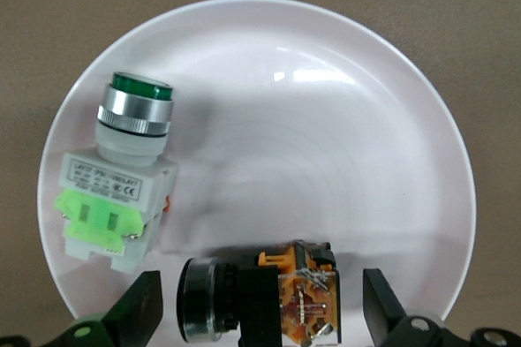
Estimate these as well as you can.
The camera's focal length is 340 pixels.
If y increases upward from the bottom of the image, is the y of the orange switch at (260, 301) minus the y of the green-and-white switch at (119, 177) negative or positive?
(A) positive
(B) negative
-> (B) negative
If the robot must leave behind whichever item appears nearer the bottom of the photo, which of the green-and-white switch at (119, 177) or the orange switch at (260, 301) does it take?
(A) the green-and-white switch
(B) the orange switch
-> (A) the green-and-white switch
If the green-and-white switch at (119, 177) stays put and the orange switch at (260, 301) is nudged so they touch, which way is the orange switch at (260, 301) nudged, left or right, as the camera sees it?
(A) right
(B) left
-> (B) left
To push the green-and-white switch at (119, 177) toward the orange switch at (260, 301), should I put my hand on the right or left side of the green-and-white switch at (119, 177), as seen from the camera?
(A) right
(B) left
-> (B) left
